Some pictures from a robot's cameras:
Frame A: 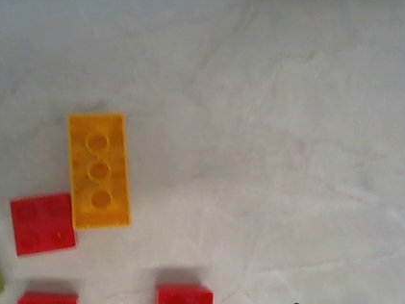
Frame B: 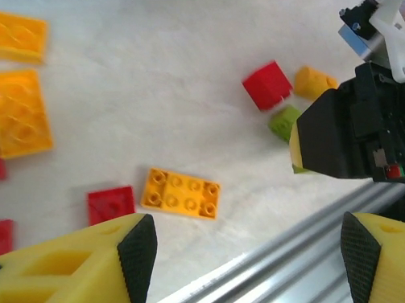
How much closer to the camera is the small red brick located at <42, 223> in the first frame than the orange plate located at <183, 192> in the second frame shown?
6 centimeters.

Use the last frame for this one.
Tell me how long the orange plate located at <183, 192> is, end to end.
6 centimeters.

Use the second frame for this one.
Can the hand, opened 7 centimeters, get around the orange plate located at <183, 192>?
Yes.

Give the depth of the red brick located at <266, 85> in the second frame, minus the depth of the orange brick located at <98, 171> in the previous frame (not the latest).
12 centimeters.

